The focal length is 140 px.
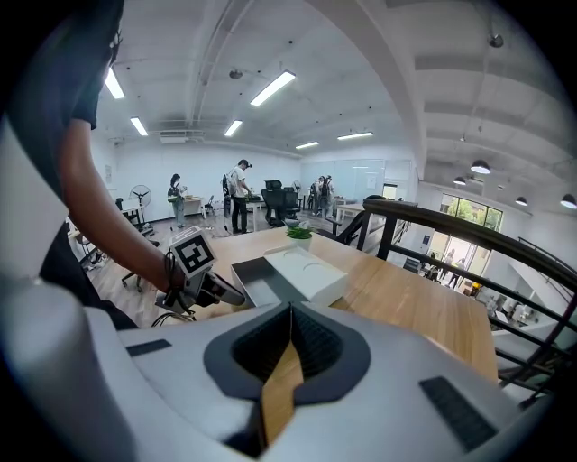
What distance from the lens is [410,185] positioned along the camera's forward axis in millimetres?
3724

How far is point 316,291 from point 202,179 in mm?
5848

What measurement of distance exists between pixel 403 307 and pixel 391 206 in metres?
0.541

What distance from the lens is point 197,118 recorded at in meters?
3.209

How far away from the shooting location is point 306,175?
622.6 cm

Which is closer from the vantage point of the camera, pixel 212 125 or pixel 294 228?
pixel 294 228

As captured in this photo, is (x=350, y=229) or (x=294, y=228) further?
(x=350, y=229)

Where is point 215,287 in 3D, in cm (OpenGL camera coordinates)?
(-14.8, -10.7, -23.9)

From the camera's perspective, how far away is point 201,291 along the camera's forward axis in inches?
9.09

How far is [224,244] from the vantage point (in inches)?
27.14

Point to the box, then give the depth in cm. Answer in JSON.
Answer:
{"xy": [306, 268], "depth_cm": 39.3}

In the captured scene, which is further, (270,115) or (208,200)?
(208,200)

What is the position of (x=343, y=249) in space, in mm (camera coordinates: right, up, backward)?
(282, -88, -696)

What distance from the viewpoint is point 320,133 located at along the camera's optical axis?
4.916m

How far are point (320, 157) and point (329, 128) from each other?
4.522 ft

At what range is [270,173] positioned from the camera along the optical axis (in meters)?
5.803

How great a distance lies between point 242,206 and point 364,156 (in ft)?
16.205

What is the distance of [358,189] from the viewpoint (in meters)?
4.893
